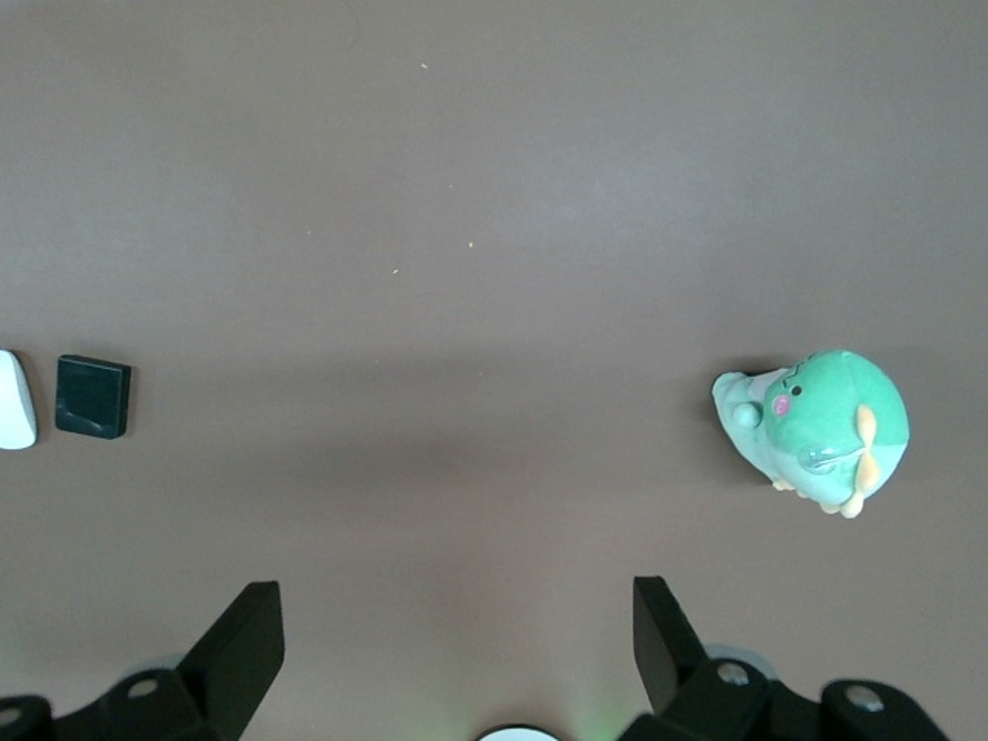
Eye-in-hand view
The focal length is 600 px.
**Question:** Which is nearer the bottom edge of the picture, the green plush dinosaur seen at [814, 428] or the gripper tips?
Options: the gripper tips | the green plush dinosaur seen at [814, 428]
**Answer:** the gripper tips

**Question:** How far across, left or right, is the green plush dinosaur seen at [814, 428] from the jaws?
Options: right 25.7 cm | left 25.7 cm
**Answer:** right 25.7 cm

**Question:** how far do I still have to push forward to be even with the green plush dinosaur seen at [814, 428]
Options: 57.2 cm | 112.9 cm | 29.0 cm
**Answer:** 29.0 cm

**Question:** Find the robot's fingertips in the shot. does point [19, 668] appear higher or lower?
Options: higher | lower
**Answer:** lower

